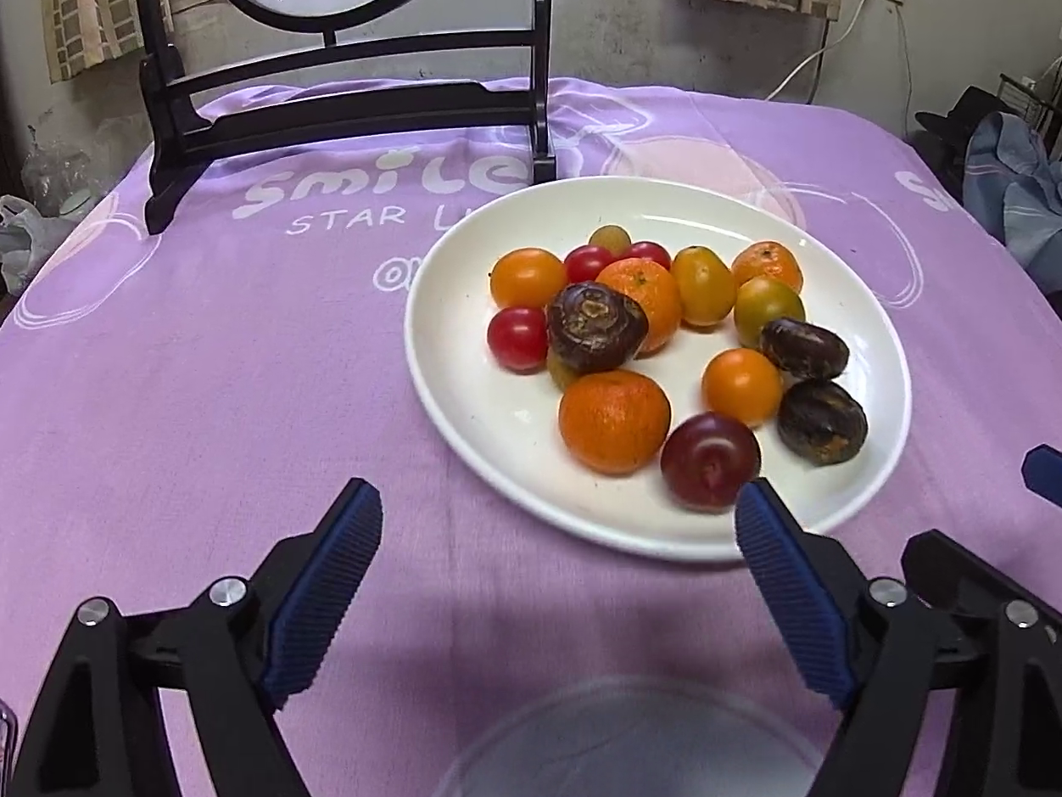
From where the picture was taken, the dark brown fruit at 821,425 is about 0.201 m away.
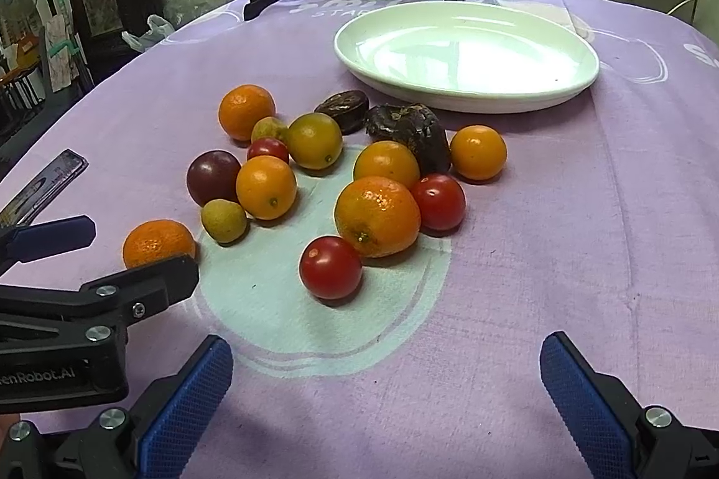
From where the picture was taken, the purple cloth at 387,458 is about 0.134 m away.
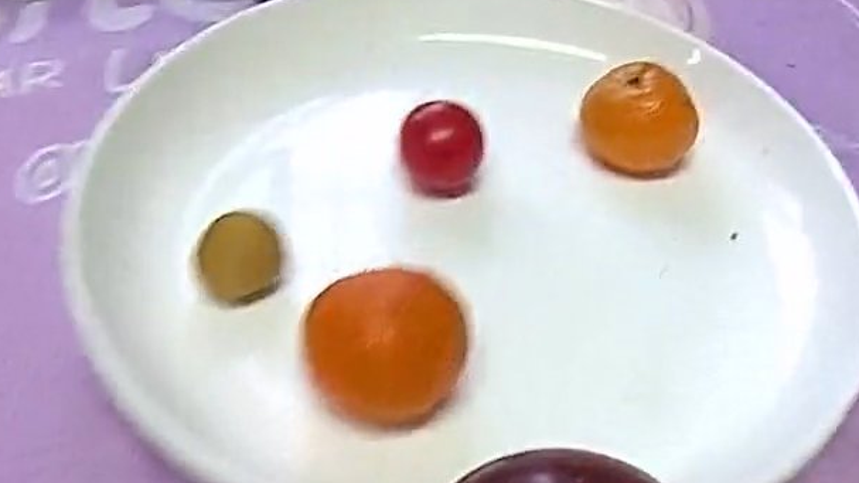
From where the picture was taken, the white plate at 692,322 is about 0.278 m away.
